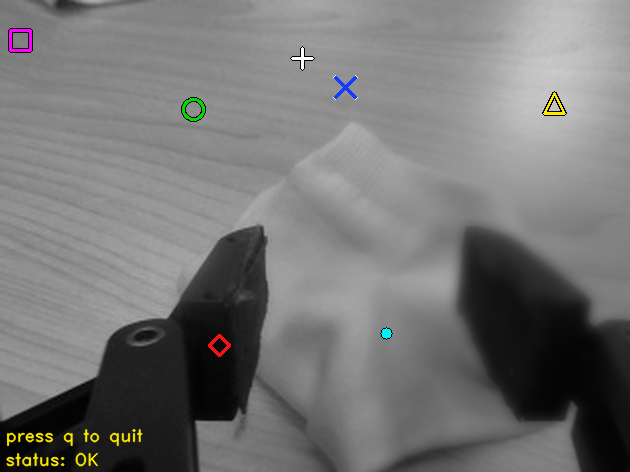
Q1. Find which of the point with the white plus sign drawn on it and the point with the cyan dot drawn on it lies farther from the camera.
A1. The point with the white plus sign drawn on it.

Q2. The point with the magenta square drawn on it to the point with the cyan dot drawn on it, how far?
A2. 26.9cm.

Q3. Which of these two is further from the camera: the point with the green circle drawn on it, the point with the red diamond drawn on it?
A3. The point with the green circle drawn on it.

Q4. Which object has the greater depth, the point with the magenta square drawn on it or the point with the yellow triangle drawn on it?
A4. The point with the magenta square drawn on it.

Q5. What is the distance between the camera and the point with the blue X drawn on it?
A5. 19.2cm.

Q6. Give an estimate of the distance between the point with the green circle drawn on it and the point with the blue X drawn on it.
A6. 6.9cm.

